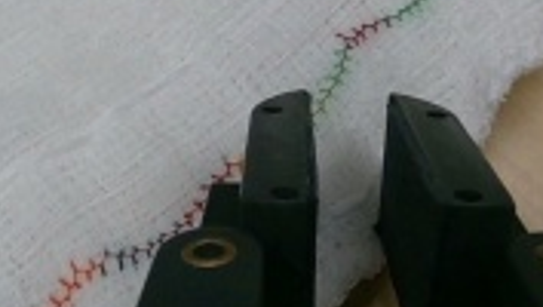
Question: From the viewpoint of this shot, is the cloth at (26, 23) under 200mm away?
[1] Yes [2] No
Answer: [1]

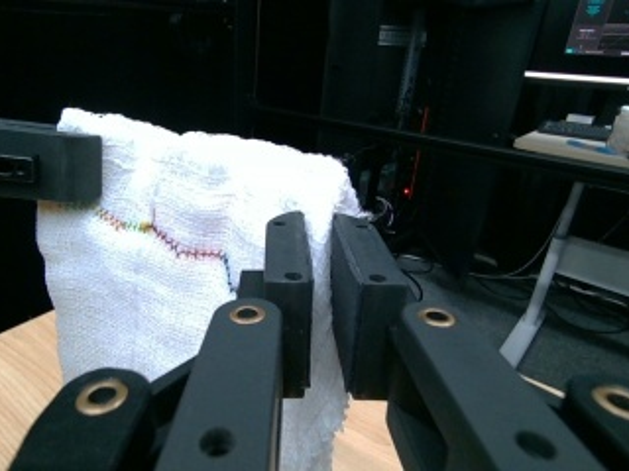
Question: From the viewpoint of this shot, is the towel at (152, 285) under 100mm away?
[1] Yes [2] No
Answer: [2]

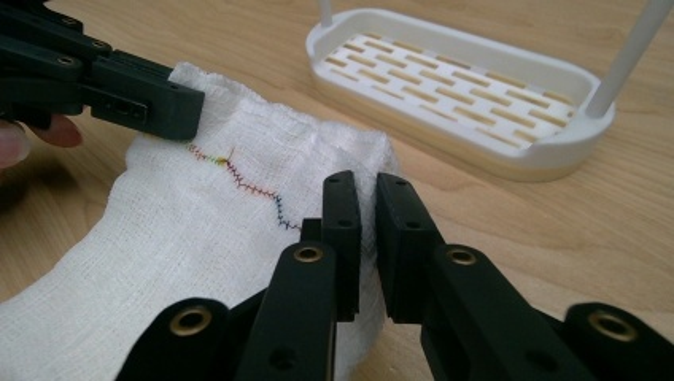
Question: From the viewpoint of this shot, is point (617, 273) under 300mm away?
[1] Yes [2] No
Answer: [1]

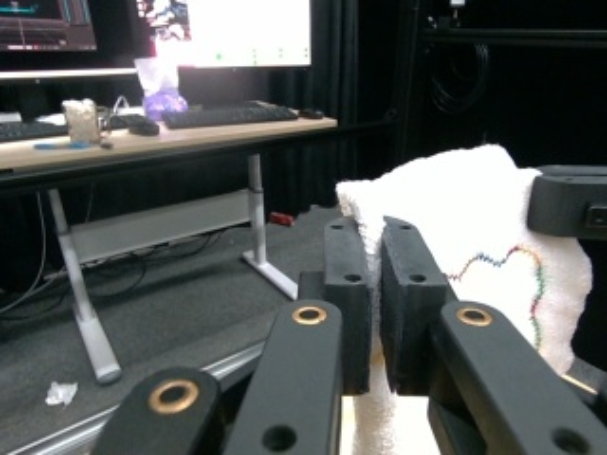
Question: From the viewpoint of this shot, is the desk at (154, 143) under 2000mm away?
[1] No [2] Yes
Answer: [2]

